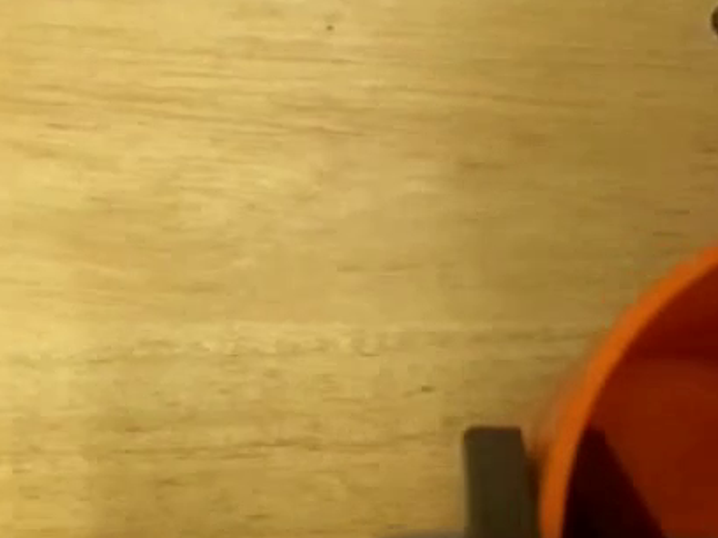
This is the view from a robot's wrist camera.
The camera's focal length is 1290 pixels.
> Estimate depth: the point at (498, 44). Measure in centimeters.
The depth is 30.2 centimeters.
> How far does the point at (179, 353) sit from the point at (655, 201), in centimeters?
About 11.4 centimeters.
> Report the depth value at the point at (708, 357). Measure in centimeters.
Depth: 22.5 centimeters.
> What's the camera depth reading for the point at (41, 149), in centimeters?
It's about 29.6 centimeters away.
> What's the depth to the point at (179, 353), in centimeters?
Estimated at 29.1 centimeters.
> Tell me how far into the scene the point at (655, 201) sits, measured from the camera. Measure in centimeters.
Approximately 30.0 centimeters.
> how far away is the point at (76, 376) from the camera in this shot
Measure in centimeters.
About 29.0 centimeters.
